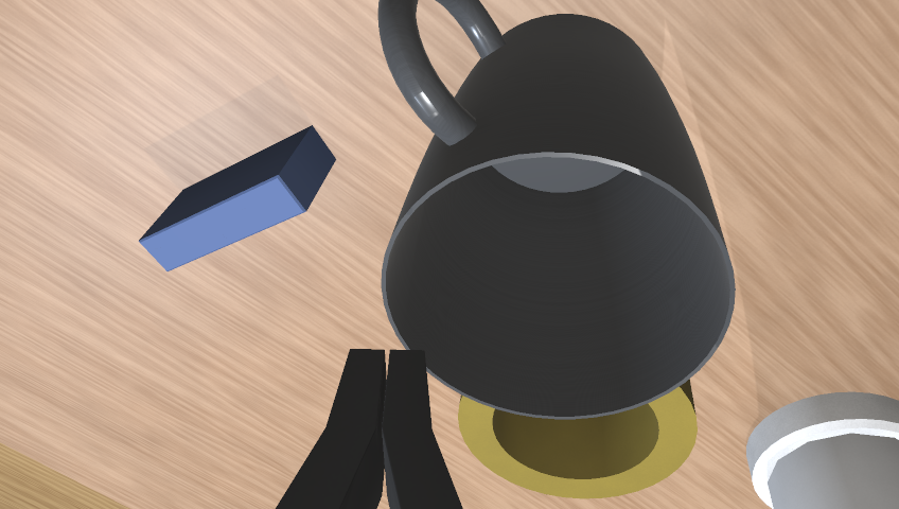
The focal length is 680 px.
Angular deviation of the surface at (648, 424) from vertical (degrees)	0°
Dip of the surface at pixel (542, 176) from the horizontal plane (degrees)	0°
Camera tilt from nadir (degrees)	38°
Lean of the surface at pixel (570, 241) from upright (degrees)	6°
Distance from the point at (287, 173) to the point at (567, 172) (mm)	114 mm
